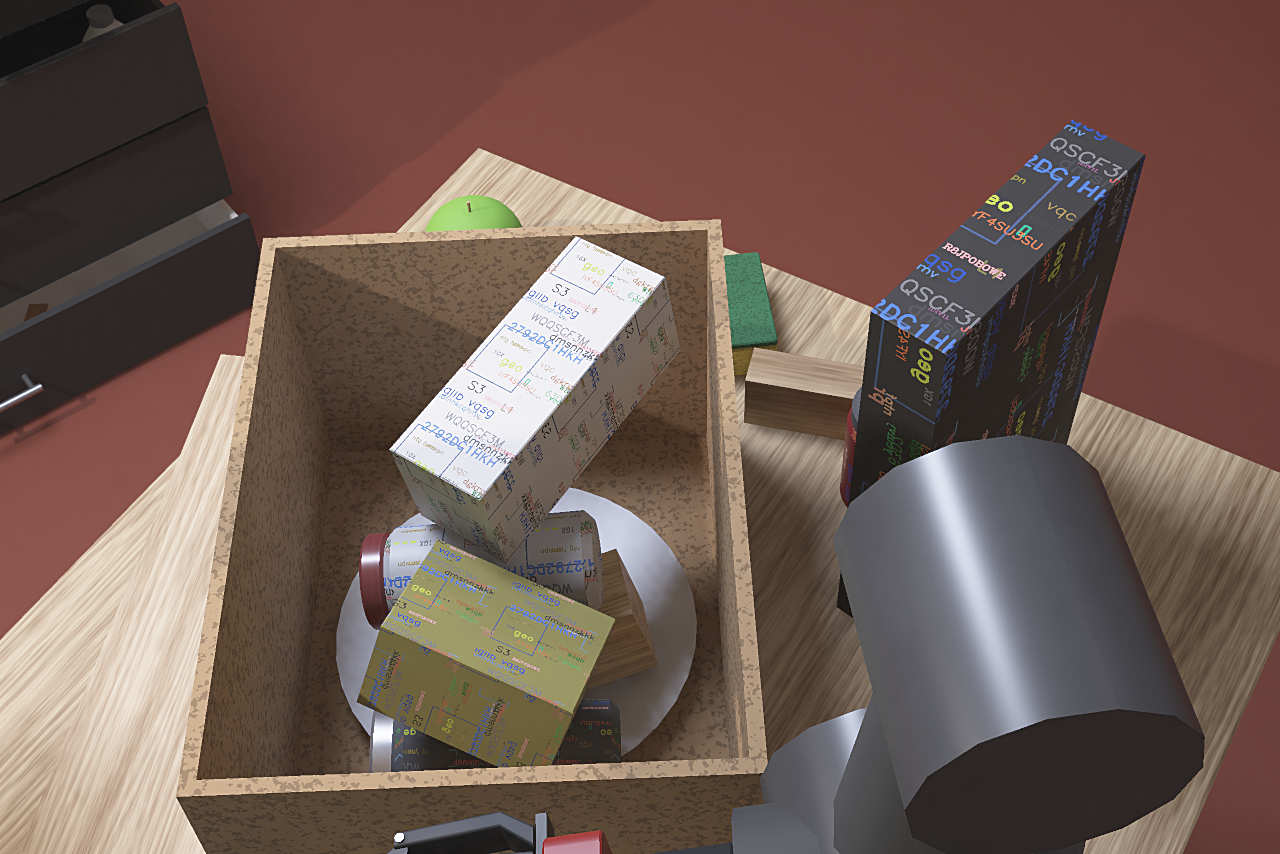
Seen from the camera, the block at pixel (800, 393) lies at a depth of 123.7 centimeters.
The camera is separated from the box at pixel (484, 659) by 92.1 centimeters.
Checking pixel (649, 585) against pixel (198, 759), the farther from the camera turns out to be pixel (649, 585).
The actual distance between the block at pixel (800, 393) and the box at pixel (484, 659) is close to 40.5 centimeters.
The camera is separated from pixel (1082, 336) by 111.0 centimeters.
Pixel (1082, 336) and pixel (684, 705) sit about 35.9 centimeters from each other.
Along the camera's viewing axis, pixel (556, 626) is 96.0 centimeters out.
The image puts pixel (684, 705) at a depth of 112.2 centimeters.
